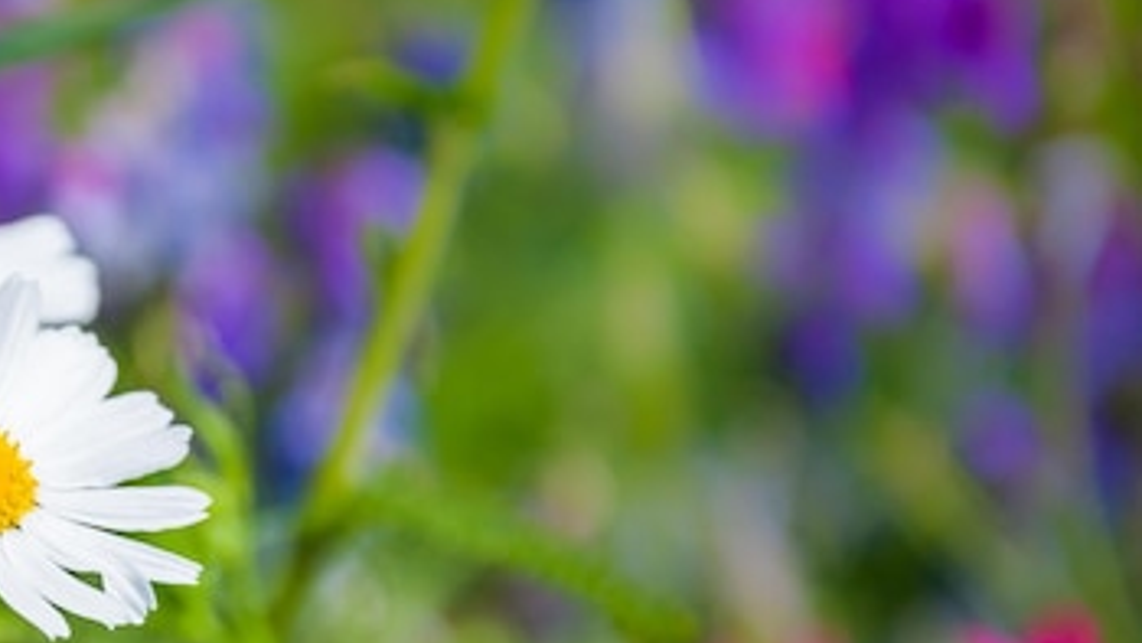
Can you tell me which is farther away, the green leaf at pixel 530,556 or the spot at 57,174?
The spot at 57,174.
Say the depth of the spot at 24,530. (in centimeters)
Roughly 33.7 centimeters.
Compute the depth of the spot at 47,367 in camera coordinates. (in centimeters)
Roughly 34.7 centimeters.
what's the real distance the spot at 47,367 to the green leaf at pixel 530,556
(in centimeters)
Roughly 6.5 centimeters.
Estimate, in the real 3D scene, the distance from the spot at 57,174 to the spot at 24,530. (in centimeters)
Roughly 22.2 centimeters.
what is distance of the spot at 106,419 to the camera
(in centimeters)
Roughly 34.4 centimeters.
